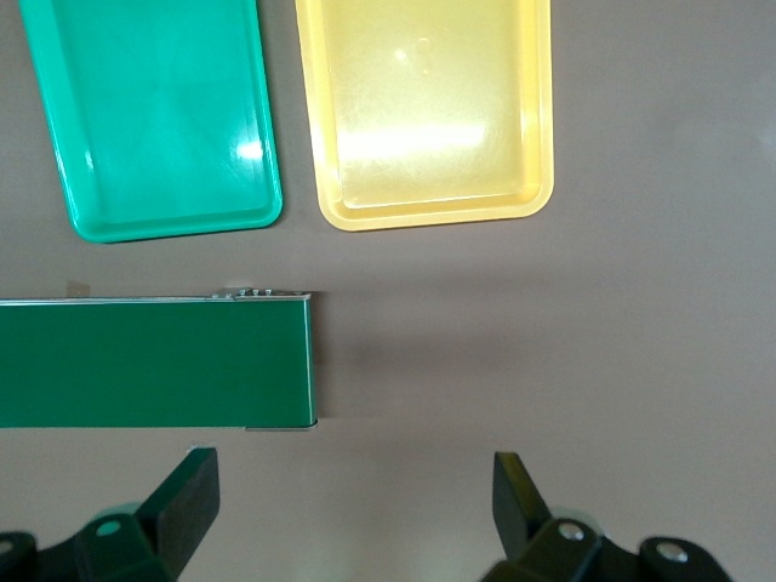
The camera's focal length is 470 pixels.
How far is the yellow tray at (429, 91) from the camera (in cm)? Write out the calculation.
Actual span ≈ 26.6 cm
Edges: (310, 115), (551, 111)
Span in pixels = √((551 − 310)² + (115 − 111)²) = 241 px
Depth = focal length × actual span ÷ span in pixels = 470 × 26.6 ÷ 241 = 51.9 cm
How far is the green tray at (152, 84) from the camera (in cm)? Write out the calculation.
Actual span ≈ 25.0 cm
Edges: (48, 126), (267, 96)
Span in pixels = √((267 − 48)² + (126 − 96)²) = 221 px
Depth = focal length × actual span ÷ span in pixels = 470 × 25.0 ÷ 221 = 53.2 cm
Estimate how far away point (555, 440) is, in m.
0.61
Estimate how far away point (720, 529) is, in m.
0.63
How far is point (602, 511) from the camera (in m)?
0.63
